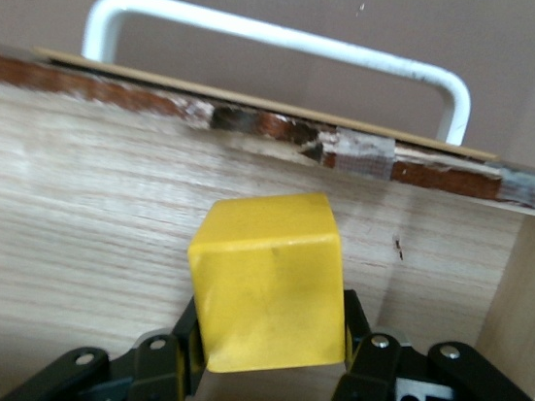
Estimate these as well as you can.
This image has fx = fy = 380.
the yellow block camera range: 4.8 inches
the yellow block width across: 1.9 inches
